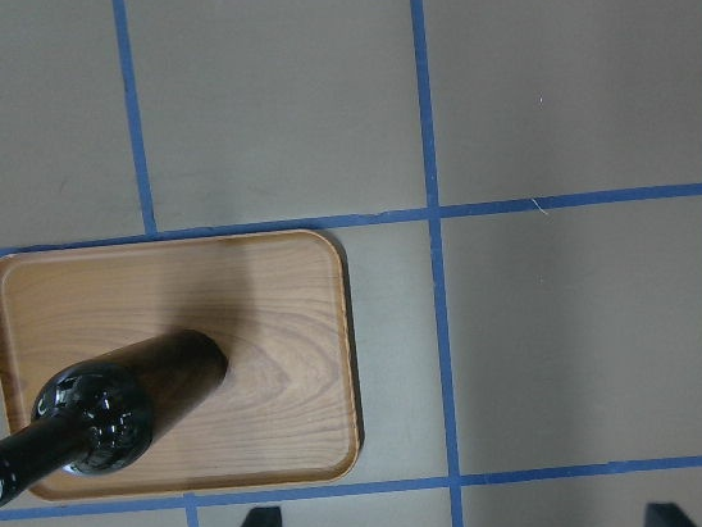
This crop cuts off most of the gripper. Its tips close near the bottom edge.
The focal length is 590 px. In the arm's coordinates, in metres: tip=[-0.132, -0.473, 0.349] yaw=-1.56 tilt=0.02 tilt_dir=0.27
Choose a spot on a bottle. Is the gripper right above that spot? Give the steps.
Bottle: pixel (128, 403)
Where the gripper would land: (433, 336)
Gap right in the image ~ -0.189 m
Gap up in the image ~ -0.015 m
Image right, in the arm's axes = (cos(yaw), sin(yaw)) = (cos(-1.56), sin(-1.56)) = (0.011, -1.000)
Image up, in the arm's axes = (-sin(yaw), cos(yaw)) = (1.000, 0.011)
Move = gap right * image right + gap up * image up = -0.189 * (0.011, -1.000) + (-0.015) * (1.000, 0.011) = (-0.017, 0.189) m
New position = tip + move = (-0.132, -0.473) + (-0.017, 0.189) = (-0.149, -0.284) m
Length of the move = sqrt((-0.017)**2 + 0.189**2) = 0.190 m
Lined up (within 0.02 m)? 0.190 >= 0.02, so no
